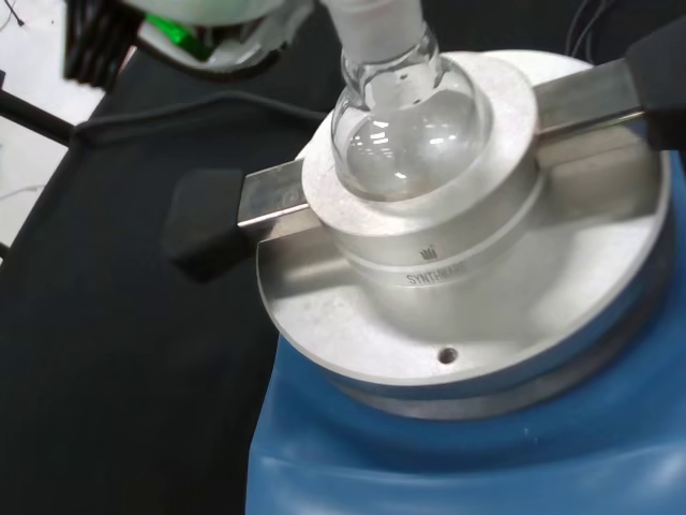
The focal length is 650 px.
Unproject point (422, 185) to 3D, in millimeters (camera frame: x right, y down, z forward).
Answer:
(23, -22, 192)

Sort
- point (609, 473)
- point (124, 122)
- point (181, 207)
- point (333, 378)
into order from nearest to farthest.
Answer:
1. point (609, 473)
2. point (333, 378)
3. point (181, 207)
4. point (124, 122)

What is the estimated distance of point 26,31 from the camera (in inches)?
110.44

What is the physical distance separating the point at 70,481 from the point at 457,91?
286mm

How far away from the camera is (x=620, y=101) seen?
0.189m

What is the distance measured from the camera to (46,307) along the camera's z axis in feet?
1.446

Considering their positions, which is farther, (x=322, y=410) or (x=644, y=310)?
(x=322, y=410)

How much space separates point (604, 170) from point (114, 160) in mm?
409

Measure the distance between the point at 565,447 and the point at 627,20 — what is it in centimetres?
28.0

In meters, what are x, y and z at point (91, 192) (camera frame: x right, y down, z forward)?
(-0.193, -0.050, 0.502)

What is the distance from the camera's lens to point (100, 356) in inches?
15.42

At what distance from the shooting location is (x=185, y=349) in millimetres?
367

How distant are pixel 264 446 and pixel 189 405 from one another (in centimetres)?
11.9

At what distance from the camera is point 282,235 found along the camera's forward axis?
23.2cm

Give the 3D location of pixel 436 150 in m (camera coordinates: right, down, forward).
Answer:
(0.026, -0.031, 0.190)

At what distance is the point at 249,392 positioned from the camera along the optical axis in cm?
33.2

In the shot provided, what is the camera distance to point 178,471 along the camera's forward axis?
32.1 cm

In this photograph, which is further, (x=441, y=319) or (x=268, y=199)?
(x=268, y=199)

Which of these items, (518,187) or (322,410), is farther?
(322,410)

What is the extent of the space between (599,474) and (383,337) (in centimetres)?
7.3

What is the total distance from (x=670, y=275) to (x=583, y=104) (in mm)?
63

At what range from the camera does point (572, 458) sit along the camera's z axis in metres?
0.193

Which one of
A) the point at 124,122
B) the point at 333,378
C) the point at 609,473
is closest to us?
the point at 609,473
